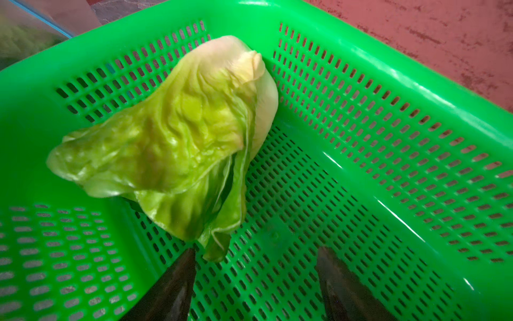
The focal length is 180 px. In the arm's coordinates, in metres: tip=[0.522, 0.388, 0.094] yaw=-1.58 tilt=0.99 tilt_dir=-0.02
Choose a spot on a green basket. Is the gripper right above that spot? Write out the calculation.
Green basket: pixel (380, 176)
Where the gripper would land: (253, 263)
Offset right in the picture: about 0.116 m
Offset up in the picture: about 0.065 m
Picture right, in the arm's axes = (cos(yaw), sin(yaw)) = (cos(-1.58), sin(-1.58)) = (-0.009, -1.000)
Picture up, in the arm's axes = (-sin(yaw), cos(yaw)) = (1.000, -0.009)
Move = offset right * picture right + offset up * picture up = 0.116 * (-0.009, -1.000) + 0.065 * (1.000, -0.009) = (0.064, -0.117) m
New position = tip + move = (0.522, 0.388) + (0.064, -0.117) = (0.586, 0.271) m
Length of the move = sqrt(0.064^2 + (-0.117)^2) = 0.133 m
Lined up (within 0.02 m)? 0.133 >= 0.02, so no
